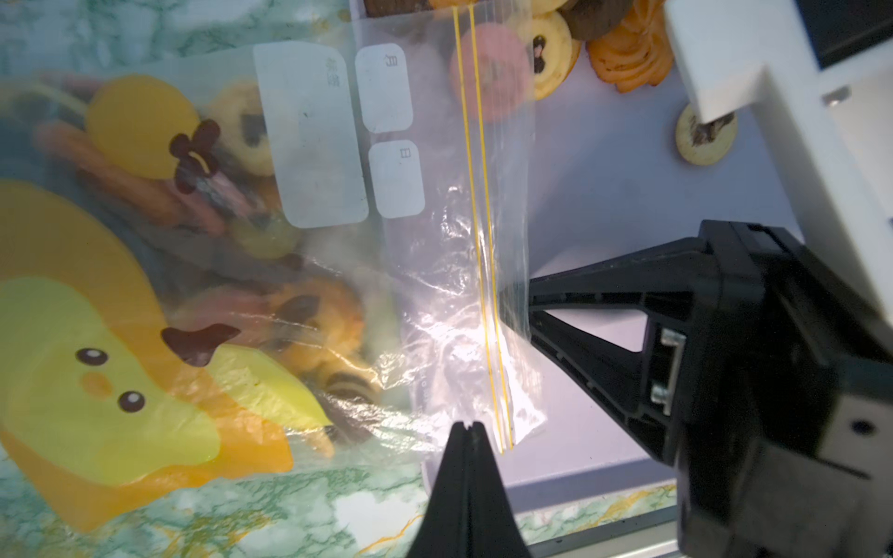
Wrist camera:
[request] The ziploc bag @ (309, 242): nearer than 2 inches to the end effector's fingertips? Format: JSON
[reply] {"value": false}
